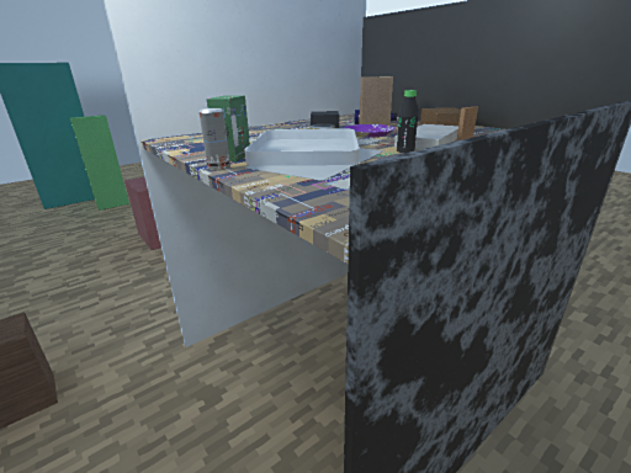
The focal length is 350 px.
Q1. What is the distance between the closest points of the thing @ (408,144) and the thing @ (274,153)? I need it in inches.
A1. 4

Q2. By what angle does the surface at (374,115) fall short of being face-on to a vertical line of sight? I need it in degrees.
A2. 90

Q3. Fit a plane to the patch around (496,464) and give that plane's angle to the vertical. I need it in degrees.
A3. 90

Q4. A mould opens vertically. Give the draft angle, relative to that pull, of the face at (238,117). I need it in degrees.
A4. 0

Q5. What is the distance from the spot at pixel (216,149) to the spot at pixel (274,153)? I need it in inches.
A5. 5

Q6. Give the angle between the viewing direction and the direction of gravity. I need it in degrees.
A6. 64

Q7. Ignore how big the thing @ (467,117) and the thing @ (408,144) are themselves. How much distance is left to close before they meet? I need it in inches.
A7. 8

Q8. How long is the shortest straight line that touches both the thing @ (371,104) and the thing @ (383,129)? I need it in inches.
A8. 2

